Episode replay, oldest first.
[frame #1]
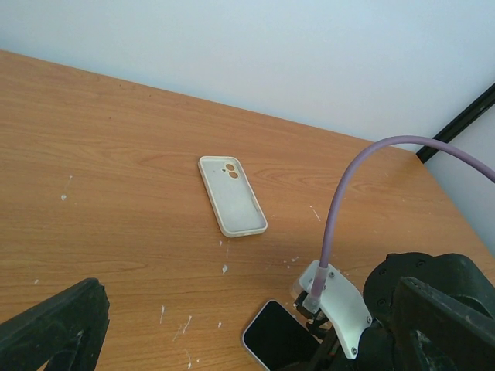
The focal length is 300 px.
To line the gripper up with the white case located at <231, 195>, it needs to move 1.1 inches left.
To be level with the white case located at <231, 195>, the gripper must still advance 14.2 inches.
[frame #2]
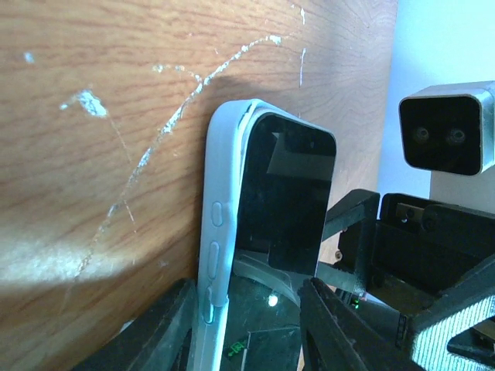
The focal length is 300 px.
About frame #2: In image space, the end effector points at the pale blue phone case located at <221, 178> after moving up.
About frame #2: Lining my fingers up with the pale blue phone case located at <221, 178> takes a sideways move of 0.3 inches left.
